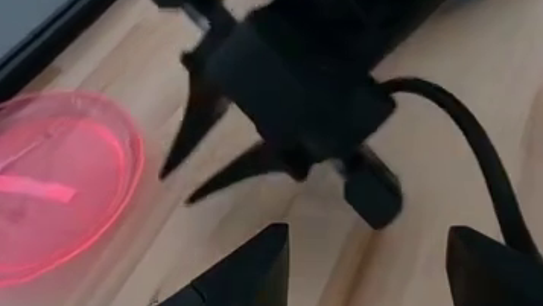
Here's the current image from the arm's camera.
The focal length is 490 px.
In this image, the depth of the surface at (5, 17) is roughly 80.4 inches.
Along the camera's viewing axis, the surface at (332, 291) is 11.3 inches out.
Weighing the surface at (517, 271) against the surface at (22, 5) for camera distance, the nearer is the surface at (517, 271).
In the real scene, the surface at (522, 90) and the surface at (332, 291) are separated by 8.6 inches, point to point.
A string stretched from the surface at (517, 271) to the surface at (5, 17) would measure 90.4 inches.
